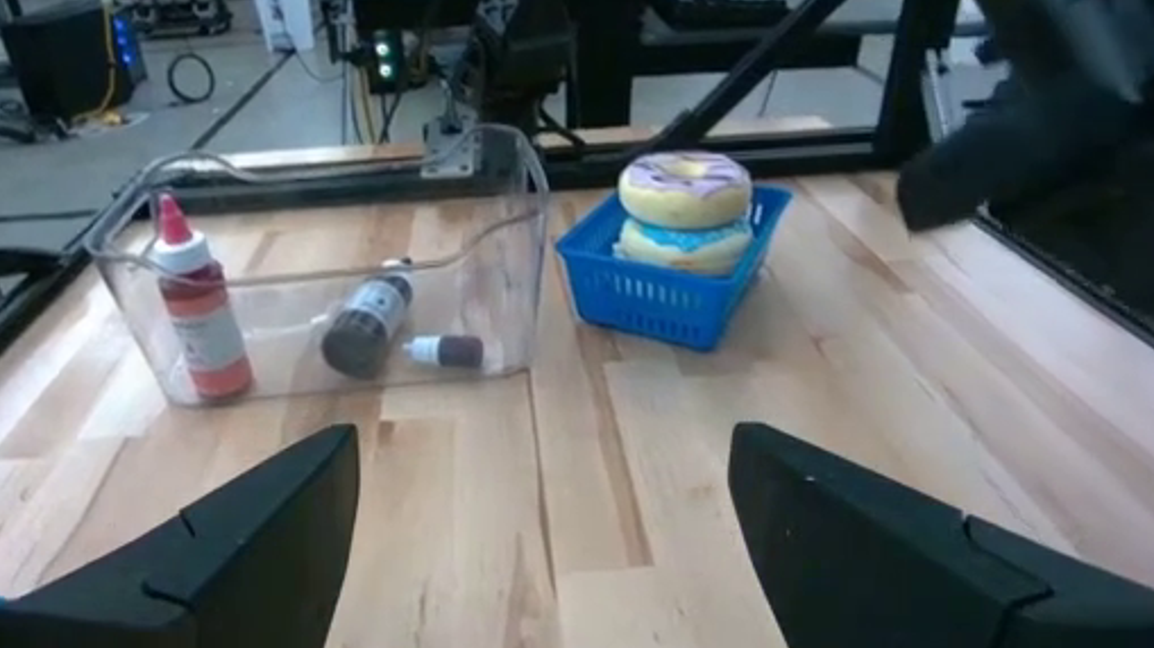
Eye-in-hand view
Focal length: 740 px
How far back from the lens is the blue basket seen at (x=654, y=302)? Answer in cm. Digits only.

44.4

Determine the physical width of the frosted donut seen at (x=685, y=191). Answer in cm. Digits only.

7.7

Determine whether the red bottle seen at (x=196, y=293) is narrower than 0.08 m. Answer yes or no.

Yes

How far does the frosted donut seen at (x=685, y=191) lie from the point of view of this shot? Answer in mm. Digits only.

440

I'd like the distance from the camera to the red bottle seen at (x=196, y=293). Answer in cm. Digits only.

39.6

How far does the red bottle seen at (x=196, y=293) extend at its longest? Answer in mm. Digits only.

120

